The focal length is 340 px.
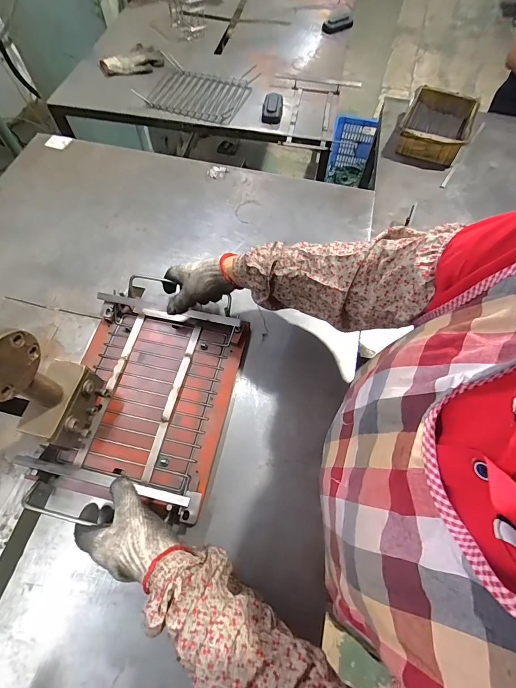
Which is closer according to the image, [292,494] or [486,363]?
[486,363]

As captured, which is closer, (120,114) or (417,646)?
(417,646)

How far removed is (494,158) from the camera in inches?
40.70

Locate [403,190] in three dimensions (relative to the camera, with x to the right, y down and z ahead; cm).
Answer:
(38.8, -40.9, 90.9)

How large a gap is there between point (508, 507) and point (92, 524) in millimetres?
419

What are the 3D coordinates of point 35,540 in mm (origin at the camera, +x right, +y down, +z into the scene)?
(-285, 251, 436)

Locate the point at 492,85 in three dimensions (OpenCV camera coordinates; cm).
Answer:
(125.9, -138.7, 182.8)

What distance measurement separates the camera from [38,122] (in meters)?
1.868

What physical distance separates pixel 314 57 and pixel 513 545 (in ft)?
4.311

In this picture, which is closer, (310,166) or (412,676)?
(412,676)

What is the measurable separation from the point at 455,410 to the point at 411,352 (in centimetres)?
6.8

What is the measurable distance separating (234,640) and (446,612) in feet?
0.691

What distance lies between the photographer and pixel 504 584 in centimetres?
16.0

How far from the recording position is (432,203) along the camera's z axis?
2.957 feet

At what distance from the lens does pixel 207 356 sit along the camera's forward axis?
53.4cm

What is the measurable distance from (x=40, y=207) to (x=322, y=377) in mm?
632

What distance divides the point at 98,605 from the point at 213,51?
140.8 centimetres

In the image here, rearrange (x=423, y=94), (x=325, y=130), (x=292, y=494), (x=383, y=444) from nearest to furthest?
(x=383, y=444), (x=292, y=494), (x=325, y=130), (x=423, y=94)

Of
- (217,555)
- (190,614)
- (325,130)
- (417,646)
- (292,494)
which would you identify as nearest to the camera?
(417,646)

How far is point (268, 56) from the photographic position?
1.037m

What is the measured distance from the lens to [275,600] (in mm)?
398

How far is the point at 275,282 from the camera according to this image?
457mm

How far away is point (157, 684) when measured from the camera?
1.225 feet
